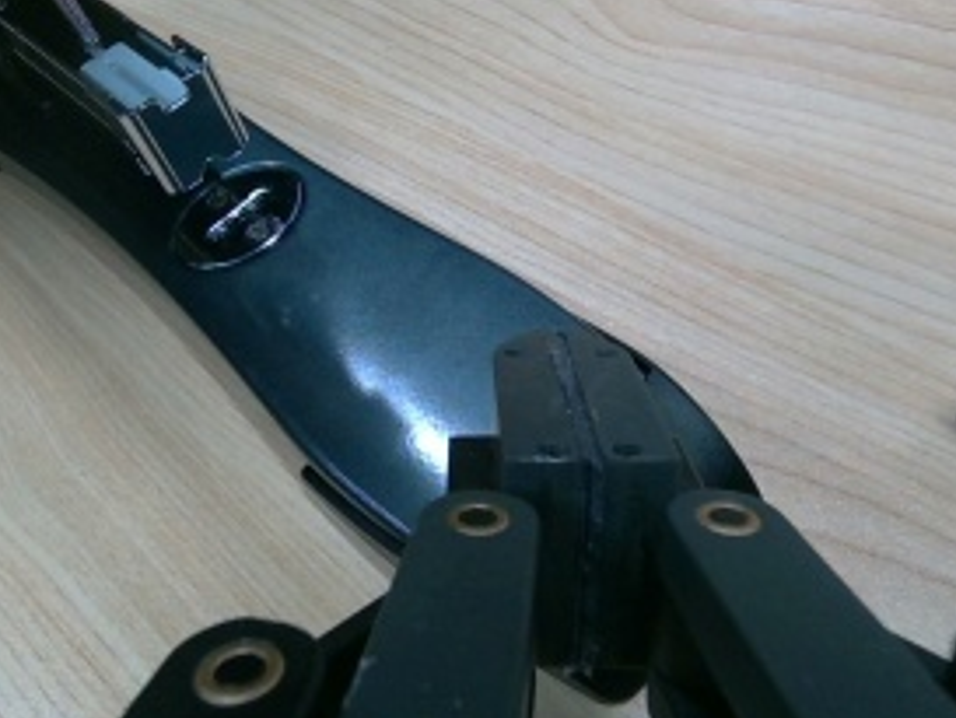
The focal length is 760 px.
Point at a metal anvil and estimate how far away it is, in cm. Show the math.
Pixel: (239, 211)
Edge pixels: (189, 262), (285, 166)
Size in the image = sqrt((285 - 189)^2 + (262 - 166)^2) = 136 px
Physical size: about 2.7 cm
Depth = focal length * physical size / size in the image = 760 * 2.7 / 136 = 15.1 cm
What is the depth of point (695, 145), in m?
0.164
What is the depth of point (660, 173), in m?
0.161
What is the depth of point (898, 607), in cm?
10.9
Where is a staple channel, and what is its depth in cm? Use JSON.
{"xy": [124, 92], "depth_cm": 12.5}
